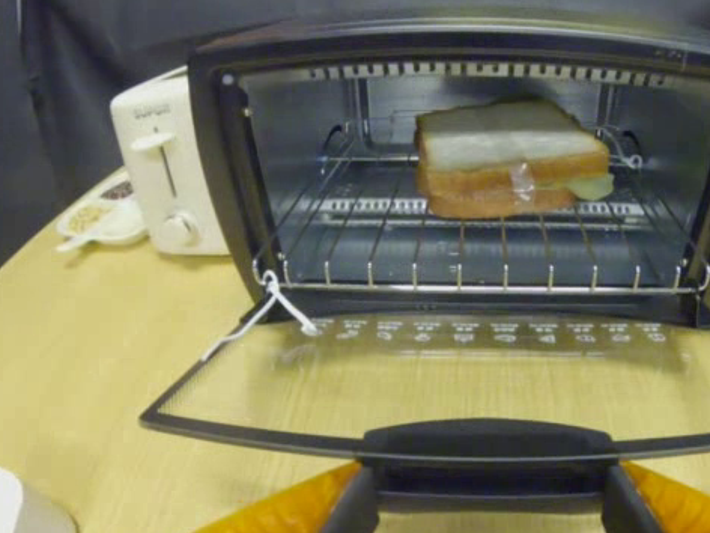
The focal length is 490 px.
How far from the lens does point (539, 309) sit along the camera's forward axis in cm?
26.6

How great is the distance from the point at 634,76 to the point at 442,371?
18.2 centimetres

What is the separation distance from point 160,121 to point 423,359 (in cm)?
24.1

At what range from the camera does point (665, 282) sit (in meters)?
0.222

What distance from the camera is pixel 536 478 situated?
0.128 m

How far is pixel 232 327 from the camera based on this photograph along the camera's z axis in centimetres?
30.1

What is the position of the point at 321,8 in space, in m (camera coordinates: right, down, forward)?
(-0.067, -0.367, 0.544)

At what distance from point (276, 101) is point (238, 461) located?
0.668ft

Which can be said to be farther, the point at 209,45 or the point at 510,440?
the point at 209,45

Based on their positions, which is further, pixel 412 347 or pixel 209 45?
pixel 412 347

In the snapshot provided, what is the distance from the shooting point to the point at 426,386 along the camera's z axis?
0.236 metres

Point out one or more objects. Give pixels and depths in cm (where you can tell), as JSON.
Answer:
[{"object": "wire rack", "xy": [485, 252]}, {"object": "small dish", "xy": [101, 220], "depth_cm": 44.7}, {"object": "white pop-up toaster", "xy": [166, 170], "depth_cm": 32.2}]

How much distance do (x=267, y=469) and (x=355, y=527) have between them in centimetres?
10.5

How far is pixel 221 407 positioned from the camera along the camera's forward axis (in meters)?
0.247

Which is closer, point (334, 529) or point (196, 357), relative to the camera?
point (334, 529)

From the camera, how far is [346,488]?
5.04 inches

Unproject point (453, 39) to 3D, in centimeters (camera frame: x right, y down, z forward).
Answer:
(3.0, -9.6, 16.2)

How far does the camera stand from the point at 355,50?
0.173m
